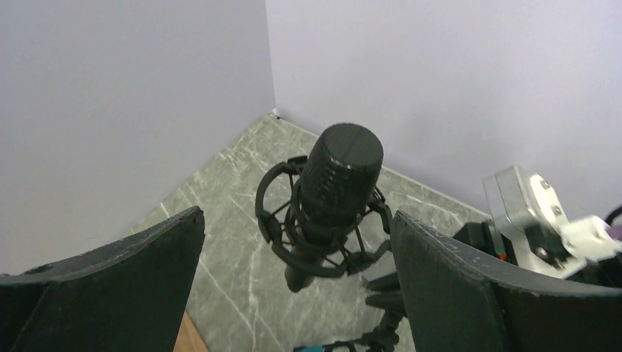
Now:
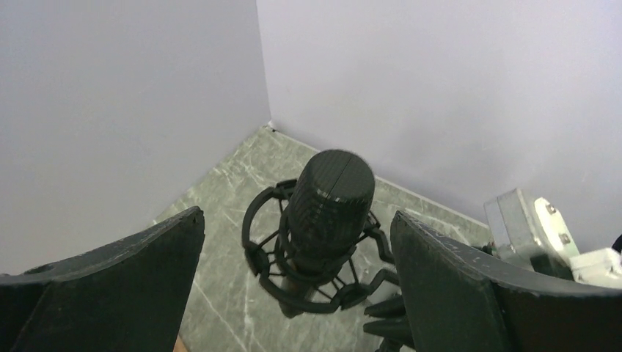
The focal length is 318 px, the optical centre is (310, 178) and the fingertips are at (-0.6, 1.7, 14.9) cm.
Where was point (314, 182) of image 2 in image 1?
[327, 151]
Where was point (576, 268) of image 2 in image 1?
[565, 235]
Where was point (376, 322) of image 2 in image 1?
[378, 295]
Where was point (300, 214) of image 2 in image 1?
[313, 182]
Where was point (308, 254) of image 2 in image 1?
[318, 221]
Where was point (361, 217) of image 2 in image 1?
[369, 185]
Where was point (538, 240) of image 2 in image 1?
[532, 211]
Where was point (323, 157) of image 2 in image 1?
[336, 129]
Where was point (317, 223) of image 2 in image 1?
[329, 189]
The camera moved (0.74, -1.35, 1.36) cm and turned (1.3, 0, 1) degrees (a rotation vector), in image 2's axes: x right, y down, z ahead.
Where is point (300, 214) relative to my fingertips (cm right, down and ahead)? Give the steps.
Same point in image 1: (313, 182)
Lens distortion: small
Without the rotation = (313, 182) rotated by (-1.3, 0, -1) degrees = (313, 189)
Shift in y = 189 - 214 = -25 px
Pixels from centre = 189 - 178 = 11 px
Depth = (focal length · move down - pixels from centre · move ahead) / shift = (318 · (-1.35) - 11 · 1.36) / (-25) = (-429.3 - 14.96) / (-25) = -444.26 / (-25) = 17.8 cm
Right of the camera = (x - centre x) · depth / focal length = (300 - 310) · 17.8 / 318 = -0.6 cm
Down from the camera = (y - centre y) · depth / focal length = (214 - 178) · 17.8 / 318 = 2.0 cm
From the fingertips = (right, down, depth) - fingertips = (-0.6, 2.0, 17.8) - (-0.6, 1.7, 14.9) = (0.0, 0.3, 2.9) cm
Would closing now pinch that exact spot? no
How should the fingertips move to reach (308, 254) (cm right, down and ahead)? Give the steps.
Same point in image 1: (318, 221)
Lens distortion: small
Without the rotation = (318, 221) rotated by (-1.3, 0, -1) degrees = (319, 228)
Shift in y = 228 - 254 = -26 px
Pixels from centre = 228 - 178 = 50 px
Depth = (focal length · move down - pixels from centre · move ahead) / shift = (318 · (-1.35) - 50 · 1.36) / (-26) = (-429.3 - 68) / (-26) = -497.3 / (-26) = 19.1 cm
Right of the camera = (x - centre x) · depth / focal length = (308 - 310) · 19.1 / 318 = -0.1 cm
Down from the camera = (y - centre y) · depth / focal length = (254 - 178) · 19.1 / 318 = 4.6 cm
From the fingertips = (right, down, depth) - fingertips = (-0.1, 4.6, 19.1) - (-0.6, 1.7, 14.9) = (0.5, 2.9, 4.2) cm
Would closing now pinch that exact spot? no
